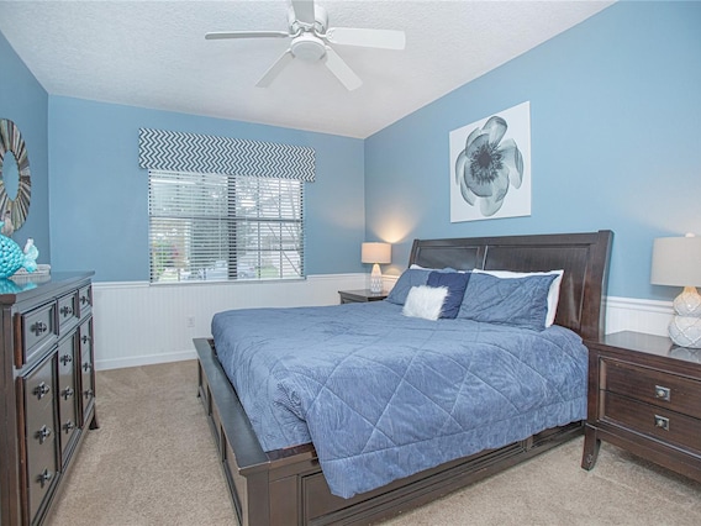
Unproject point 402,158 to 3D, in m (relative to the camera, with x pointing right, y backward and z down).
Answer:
(0.60, -4.41, -1.19)

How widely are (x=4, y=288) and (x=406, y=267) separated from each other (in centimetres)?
353

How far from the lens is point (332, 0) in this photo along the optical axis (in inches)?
90.3

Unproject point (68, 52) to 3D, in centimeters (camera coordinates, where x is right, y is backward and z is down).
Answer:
(-210, -290, -157)

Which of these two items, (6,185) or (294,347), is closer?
(294,347)

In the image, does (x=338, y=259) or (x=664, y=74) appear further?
(x=338, y=259)

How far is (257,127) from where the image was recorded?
4.55 metres

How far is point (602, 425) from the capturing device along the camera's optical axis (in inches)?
80.0

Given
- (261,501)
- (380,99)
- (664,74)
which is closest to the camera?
(261,501)

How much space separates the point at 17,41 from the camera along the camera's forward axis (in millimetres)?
2736

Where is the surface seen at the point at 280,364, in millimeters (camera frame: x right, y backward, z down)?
(-291, -1621, 426)

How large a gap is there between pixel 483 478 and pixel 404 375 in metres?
0.80

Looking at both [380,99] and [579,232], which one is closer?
[579,232]

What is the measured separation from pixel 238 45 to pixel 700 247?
3.03 meters

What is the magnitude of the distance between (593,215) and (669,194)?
0.44m

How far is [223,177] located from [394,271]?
2255 mm

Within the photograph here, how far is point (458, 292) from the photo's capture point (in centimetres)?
286

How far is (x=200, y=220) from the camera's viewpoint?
432 cm

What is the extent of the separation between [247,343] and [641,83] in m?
2.74

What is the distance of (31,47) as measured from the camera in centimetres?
283

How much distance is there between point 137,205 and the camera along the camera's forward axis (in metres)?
4.04

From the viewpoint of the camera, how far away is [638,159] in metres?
2.32

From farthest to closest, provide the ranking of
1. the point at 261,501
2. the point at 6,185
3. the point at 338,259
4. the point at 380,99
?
the point at 338,259, the point at 380,99, the point at 6,185, the point at 261,501
